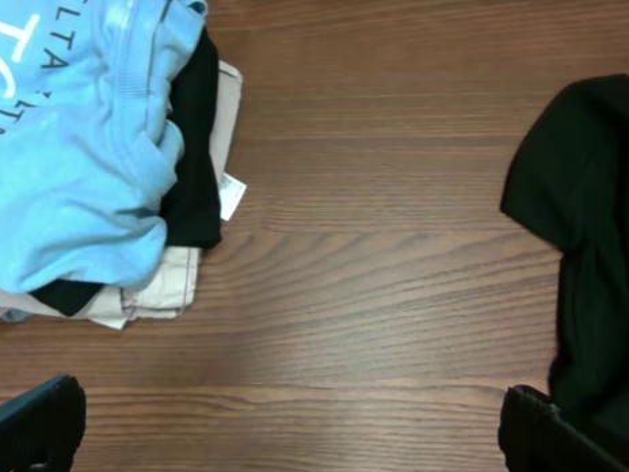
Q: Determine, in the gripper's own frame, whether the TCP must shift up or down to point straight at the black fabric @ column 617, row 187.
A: down
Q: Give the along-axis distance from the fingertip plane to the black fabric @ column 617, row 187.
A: approx. 29.6 centimeters
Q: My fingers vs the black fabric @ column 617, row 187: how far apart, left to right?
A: 28.3 centimeters right
